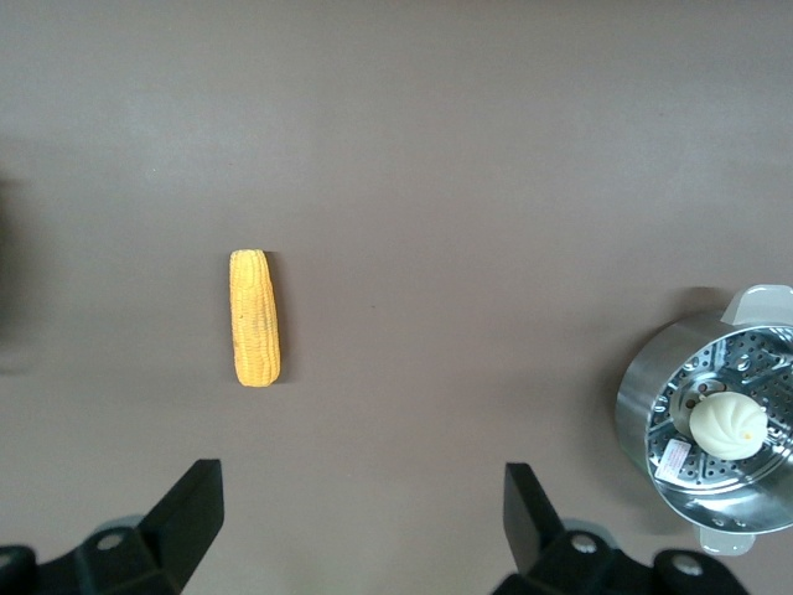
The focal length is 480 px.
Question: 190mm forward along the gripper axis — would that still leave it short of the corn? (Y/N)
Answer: Y

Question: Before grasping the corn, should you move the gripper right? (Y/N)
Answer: N

